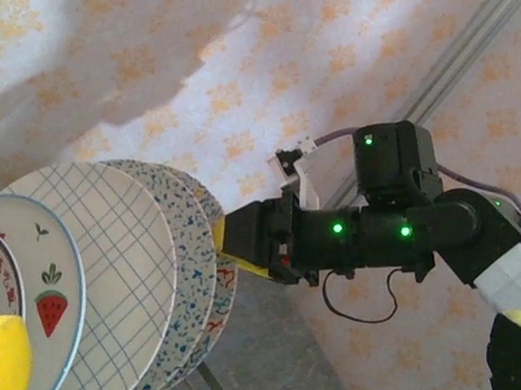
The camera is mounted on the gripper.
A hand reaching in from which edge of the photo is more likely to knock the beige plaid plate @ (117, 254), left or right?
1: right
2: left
2
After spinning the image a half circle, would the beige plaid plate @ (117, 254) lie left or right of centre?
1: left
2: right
2
